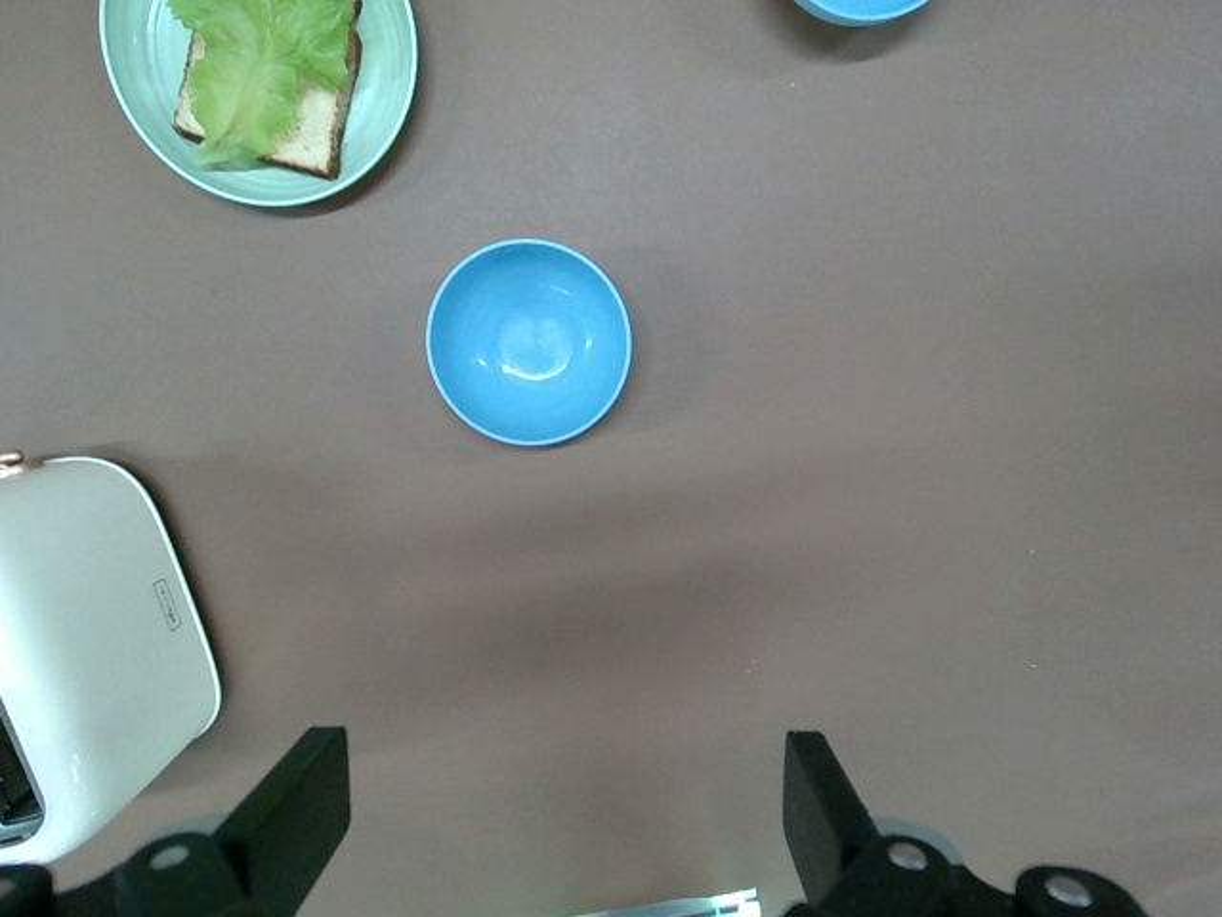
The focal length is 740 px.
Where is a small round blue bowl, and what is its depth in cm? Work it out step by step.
Location: (527, 335)
Edges: (426, 341), (631, 341)
Size in pixels = 631 - 426 = 205 px
Actual size: about 13.6 cm
Distance = focal length * actual size / size in pixels = 740 * 13.6 / 205 = 49.1 cm
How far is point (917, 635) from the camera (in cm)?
59.2
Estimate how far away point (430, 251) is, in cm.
52.4
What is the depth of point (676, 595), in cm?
57.8
